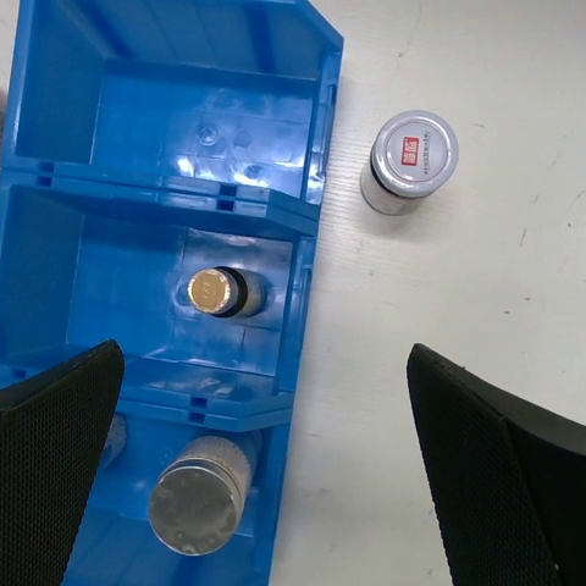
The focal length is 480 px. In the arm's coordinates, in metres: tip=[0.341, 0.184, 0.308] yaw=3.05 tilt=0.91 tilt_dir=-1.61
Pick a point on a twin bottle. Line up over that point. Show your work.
Twin bottle: at (216, 291)
Going straight down, the gripper lands at: (297, 328)
Error right in the image: about -0.045 m
Error up in the image: about 0.025 m
Image right, in the arm's axes = (cos(yaw), sin(yaw)) = (cos(3.05), sin(3.05)) = (-0.996, 0.091)
Image up, in the arm's axes = (-sin(yaw), cos(yaw)) = (-0.091, -0.996)
Move = error right * image right + error up * image up = -0.045 * (-0.996, 0.091) + 0.025 * (-0.091, -0.996) = (0.043, -0.029) m
New position = tip + move = (0.341, 0.184) + (0.043, -0.029) = (0.384, 0.155) m
Length of the move = sqrt(0.043^2 + (-0.029)^2) = 0.052 m
Lined up already (within 0.02 m)? 0.052 >= 0.02, so no
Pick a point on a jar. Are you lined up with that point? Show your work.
Jar: at (410, 159)
Going straight down, the gripper lands at: (297, 328)
Error right in the image: about 0.083 m
Error up in the image: about 0.124 m
Image right, in the arm's axes = (cos(yaw), sin(yaw)) = (cos(3.05), sin(3.05)) = (-0.996, 0.091)
Image up, in the arm's axes = (-sin(yaw), cos(yaw)) = (-0.091, -0.996)
Move = error right * image right + error up * image up = 0.083 * (-0.996, 0.091) + 0.124 * (-0.091, -0.996) = (-0.094, -0.116) m
New position = tip + move = (0.341, 0.184) + (-0.094, -0.116) = (0.247, 0.068) m
Length of the move = sqrt((-0.094)^2 + (-0.116)^2) = 0.149 m
Lined up (within 0.02 m)? 0.149 >= 0.02, so no
